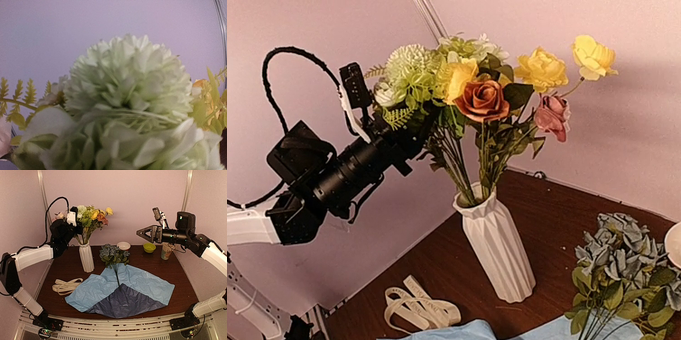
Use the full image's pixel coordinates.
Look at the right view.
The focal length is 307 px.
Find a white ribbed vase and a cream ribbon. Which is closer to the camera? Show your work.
White ribbed vase: pixel (497, 242), depth ~ 46.9 cm
Cream ribbon: pixel (421, 307), depth ~ 65.6 cm
Compare the depths: 46.9 < 65.6
Answer: white ribbed vase
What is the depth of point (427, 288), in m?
0.697
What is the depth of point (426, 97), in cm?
32.0
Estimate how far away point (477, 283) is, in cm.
64.0
